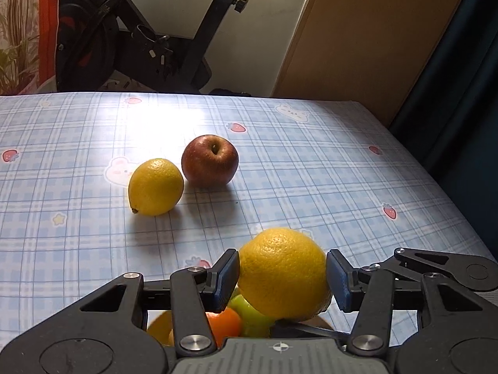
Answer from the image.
Operator: Treating the picture as a map oriented with south at the top, which is further south: the round yellow lemon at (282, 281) or the red apple?
Robot: the red apple
Operator: Scanning the photo from top to bottom, which of the red apple or the round yellow lemon would you reach last?
Robot: the round yellow lemon
Operator: Would the round yellow lemon need a longer hook than the red apple to pull it in to the camera?
Robot: no
